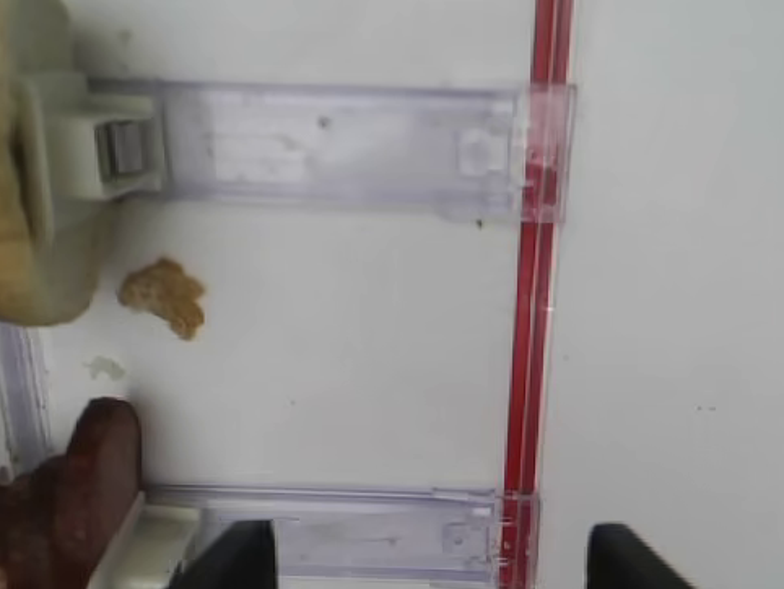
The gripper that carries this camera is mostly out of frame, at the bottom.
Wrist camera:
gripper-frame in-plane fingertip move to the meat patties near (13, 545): left 12 centimeters; down 5 centimeters
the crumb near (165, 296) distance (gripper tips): 16 centimeters
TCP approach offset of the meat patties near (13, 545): 9 centimeters
